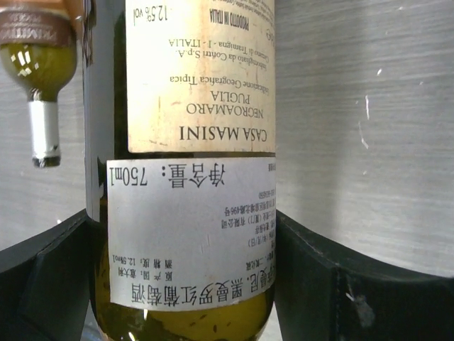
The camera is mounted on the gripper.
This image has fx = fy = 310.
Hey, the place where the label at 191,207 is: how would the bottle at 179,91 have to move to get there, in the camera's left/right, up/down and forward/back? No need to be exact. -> 4 mm right / 32 mm down / 1 mm forward
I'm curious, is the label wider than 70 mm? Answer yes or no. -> no
